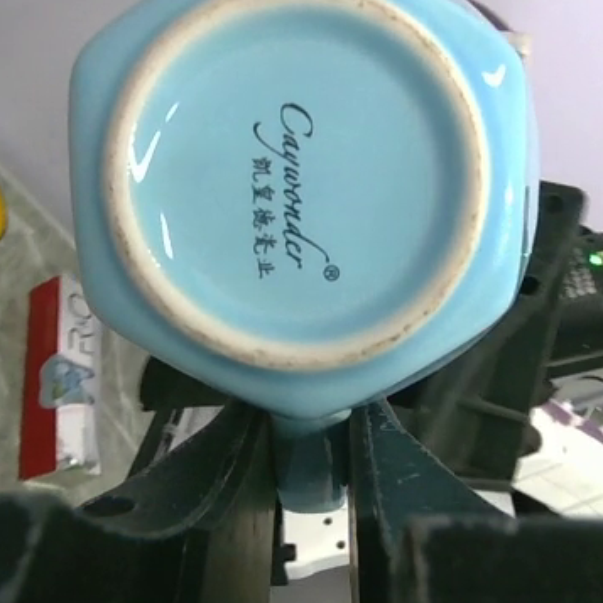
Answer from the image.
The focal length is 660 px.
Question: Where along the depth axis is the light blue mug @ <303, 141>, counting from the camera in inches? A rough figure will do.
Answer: Around 3in

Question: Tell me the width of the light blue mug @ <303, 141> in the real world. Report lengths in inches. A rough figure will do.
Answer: Around 2in

